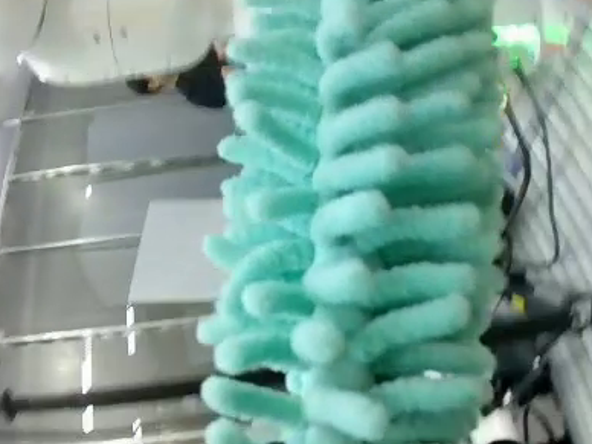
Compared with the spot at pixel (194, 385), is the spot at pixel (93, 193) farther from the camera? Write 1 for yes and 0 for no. 1
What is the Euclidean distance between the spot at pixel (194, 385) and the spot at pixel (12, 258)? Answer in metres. 2.84
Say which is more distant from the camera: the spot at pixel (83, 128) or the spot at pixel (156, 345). spot at pixel (83, 128)
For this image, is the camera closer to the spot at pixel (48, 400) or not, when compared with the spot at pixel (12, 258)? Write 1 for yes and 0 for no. 1
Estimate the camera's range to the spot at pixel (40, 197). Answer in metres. 3.07
